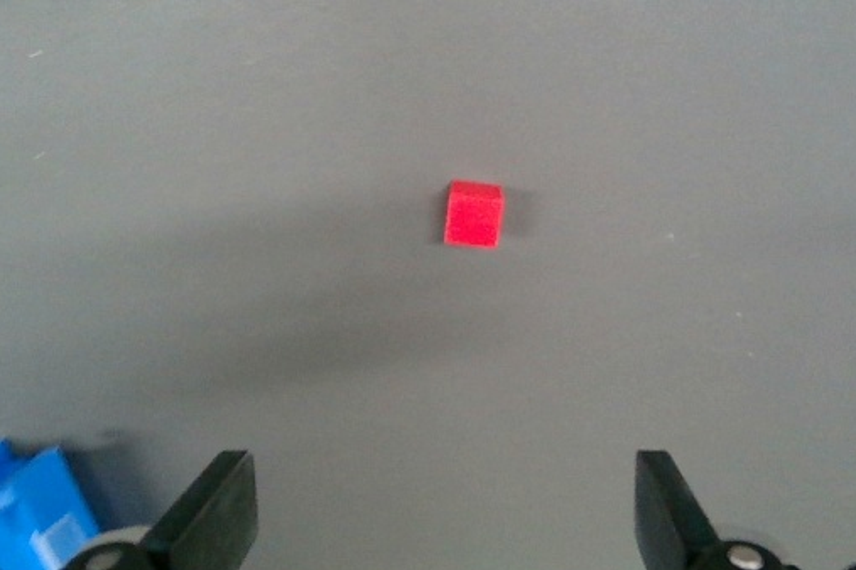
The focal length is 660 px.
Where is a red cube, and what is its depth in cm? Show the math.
Position in the image: (476, 203)
Endpoints: (471, 245), (478, 183)
Span in the image = √((478 − 471)² + (245 − 183)²) = 62 px
Physical span ≈ 4.3 cm
Distance = focal length × physical span / span in the image = 660 × 4.3 / 62 = 45.8 cm
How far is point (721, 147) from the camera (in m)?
0.459
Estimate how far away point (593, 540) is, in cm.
57.3
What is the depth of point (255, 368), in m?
0.511
